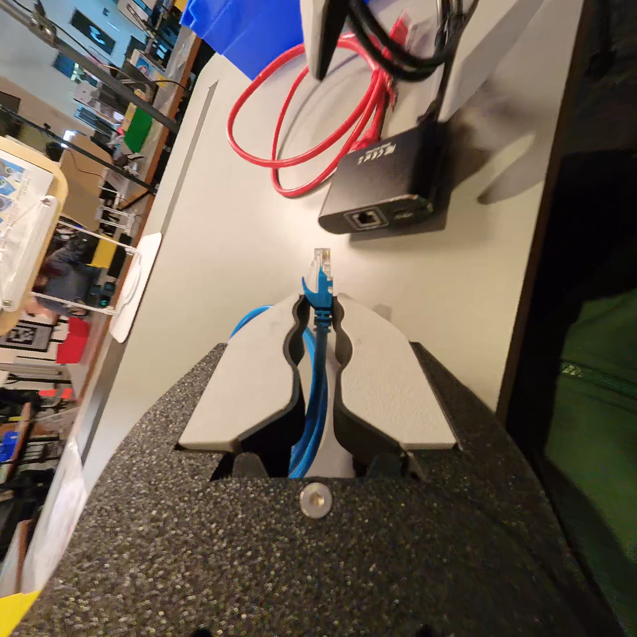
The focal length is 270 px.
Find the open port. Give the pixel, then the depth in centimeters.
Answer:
(368,218), 16.3 centimeters

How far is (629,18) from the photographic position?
2.691ft

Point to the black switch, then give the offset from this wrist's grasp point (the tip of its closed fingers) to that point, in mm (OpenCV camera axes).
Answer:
(382,182), offset (37, -67, 8)

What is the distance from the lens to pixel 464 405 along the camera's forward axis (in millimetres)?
72

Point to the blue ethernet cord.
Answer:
(318,362)

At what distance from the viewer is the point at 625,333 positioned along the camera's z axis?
0.153m

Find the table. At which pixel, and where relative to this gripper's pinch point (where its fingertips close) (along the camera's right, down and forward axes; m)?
(224, 206), offset (-0.127, -0.141, 0.217)

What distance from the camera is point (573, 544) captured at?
14.6 centimetres

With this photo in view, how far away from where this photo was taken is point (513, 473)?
0.058m

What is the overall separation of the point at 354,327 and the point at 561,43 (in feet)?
0.586

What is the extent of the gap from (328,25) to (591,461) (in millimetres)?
245

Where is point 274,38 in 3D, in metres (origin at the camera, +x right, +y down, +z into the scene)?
(-0.053, -0.336, 0.321)

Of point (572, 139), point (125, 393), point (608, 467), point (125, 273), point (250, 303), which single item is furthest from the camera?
point (125, 273)

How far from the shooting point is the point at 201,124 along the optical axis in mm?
543

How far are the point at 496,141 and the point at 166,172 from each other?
0.729 m

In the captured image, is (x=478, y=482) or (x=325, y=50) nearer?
(x=478, y=482)

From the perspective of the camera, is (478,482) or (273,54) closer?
(478,482)

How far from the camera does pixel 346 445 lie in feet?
0.246

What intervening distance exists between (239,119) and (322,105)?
0.212m

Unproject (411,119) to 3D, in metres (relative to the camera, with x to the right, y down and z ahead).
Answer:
(0.064, -0.137, 0.184)

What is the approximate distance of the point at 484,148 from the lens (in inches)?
5.69
